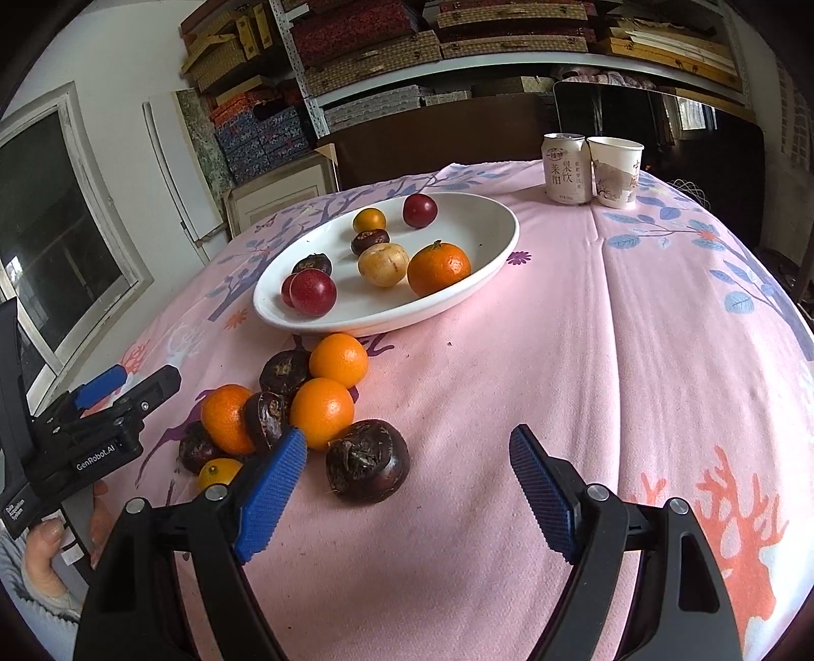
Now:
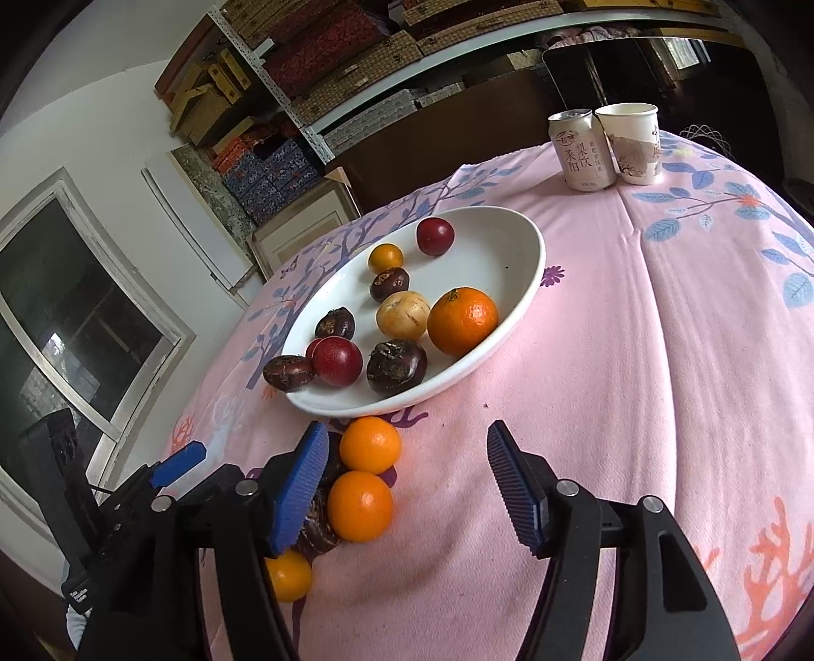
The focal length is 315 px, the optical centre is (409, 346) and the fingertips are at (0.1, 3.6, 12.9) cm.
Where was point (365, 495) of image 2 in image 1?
[331, 403]
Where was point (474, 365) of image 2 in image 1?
[444, 304]
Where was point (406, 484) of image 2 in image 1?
[368, 402]
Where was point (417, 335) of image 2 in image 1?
[394, 281]
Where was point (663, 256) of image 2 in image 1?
[619, 259]
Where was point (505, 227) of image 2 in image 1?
[486, 212]
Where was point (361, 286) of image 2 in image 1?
[341, 242]
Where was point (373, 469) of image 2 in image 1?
[341, 380]
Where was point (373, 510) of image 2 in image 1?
[337, 419]
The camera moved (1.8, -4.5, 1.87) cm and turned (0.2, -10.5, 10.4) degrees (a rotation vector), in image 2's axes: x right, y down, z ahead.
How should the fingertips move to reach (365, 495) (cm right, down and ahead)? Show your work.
Same point in image 1: (331, 403)
Lens distortion: too large to triangulate
Depth by eye ~ 14.9 cm
Right of the camera ~ -2.3 cm
Down from the camera ~ 7.7 cm
From the fingertips = (right, down, depth) - fingertips = (-2.3, 7.7, 14.9) - (0.1, 3.6, 12.9) = (-2.4, 4.1, 2.0) cm
Is that point where the fingertips would close? no
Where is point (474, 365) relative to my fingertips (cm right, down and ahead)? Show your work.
Same point in image 1: (444, 304)
Lens distortion: small
Corrected for the turn = (444, 304) rotated by (-0.2, 10.5, -10.4) degrees = (495, 292)
Shift in y = 292 - 365 = -73 px
Pixels from centre = 292 - 346 = -54 px
Depth = (focal length * move down - pixels from centre * move ahead) / shift = (315 * (-4.5) - (-54) * 1.87) / (-73) = (-1417.5 - (-100.98)) / (-73) = -1316.52 / (-73) = 18.0 cm
Right of the camera = (x - centre x) * depth / focal length = (474 - 409) * 18.0 / 315 = 3.7 cm
Down from the camera = (y - centre y) * depth / focal length = (365 - 346) * 18.0 / 315 = 1.1 cm
From the fingertips = (right, down, depth) - fingertips = (3.7, 1.1, 18.0) - (0.1, 3.6, 12.9) = (3.6, -2.5, 5.1) cm
Is that point where the fingertips would close? no
